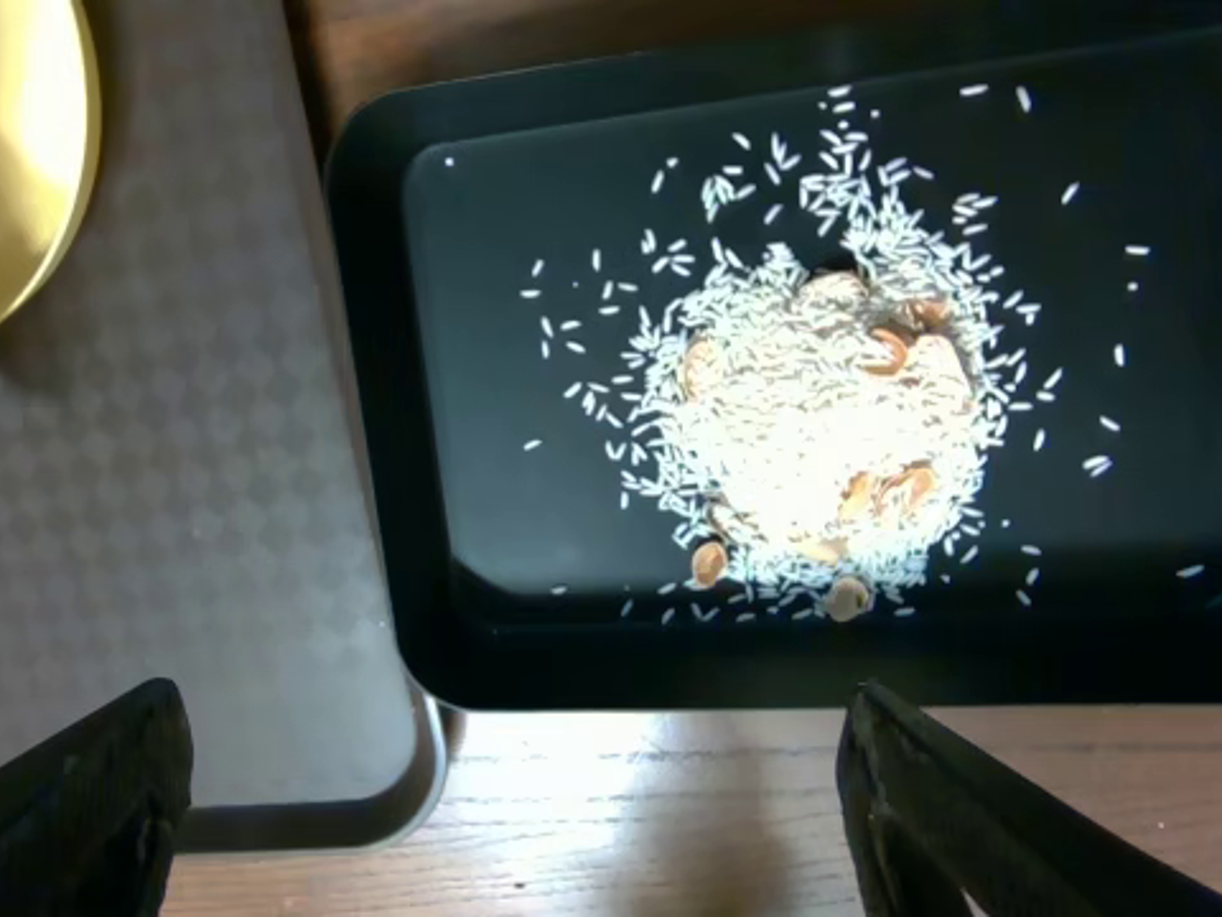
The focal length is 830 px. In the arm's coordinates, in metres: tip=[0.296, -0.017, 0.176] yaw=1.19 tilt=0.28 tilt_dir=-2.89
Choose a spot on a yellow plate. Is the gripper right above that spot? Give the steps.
Yellow plate: at (6, 49)
Going straight down, the gripper lands at: (599, 447)
Error right in the image ≈ -0.200 m
Error up in the image ≈ 0.129 m
Image right, in the arm's axes = (cos(yaw), sin(yaw)) = (cos(1.19), sin(1.19)) = (0.372, 0.928)
Image up, in the arm's axes = (-sin(yaw), cos(yaw)) = (-0.928, 0.372)
Move = error right · image right + error up · image up = -0.200 · (0.372, 0.928) + 0.129 · (-0.928, 0.372) = (-0.194, -0.138) m
Goal = tip + move = (0.296, -0.017) + (-0.194, -0.138) = (0.102, -0.155) m
Distance to move = √((-0.194)² + (-0.138)²) = 0.238 m
Lined up (within 0.02 m)? 0.238 ≥ 0.02, so no
